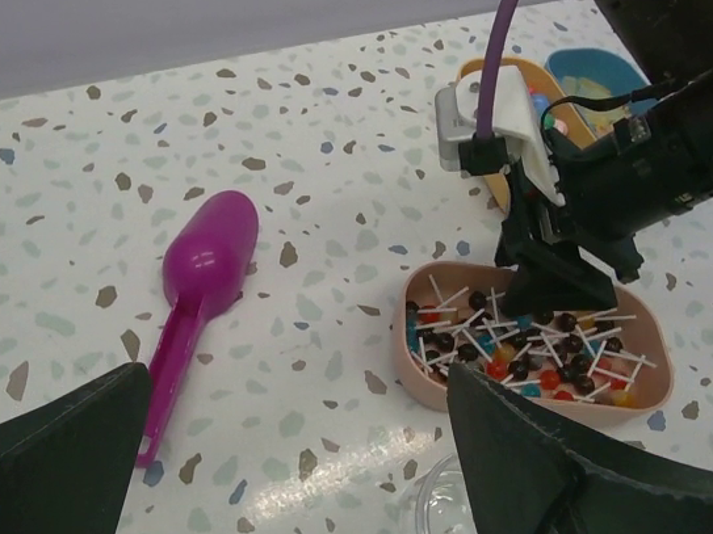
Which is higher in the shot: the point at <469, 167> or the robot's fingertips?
In the shot, the point at <469, 167> appears higher than the robot's fingertips.
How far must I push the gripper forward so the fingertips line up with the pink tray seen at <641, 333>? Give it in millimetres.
Looks like 142 millimetres.
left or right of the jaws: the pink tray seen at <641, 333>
Hmm, right.
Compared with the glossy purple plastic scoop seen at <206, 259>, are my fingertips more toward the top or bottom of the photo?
The fingertips are closer to the bottom edge than the glossy purple plastic scoop seen at <206, 259>.
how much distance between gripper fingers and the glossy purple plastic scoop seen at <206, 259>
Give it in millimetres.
221 millimetres, roughly.
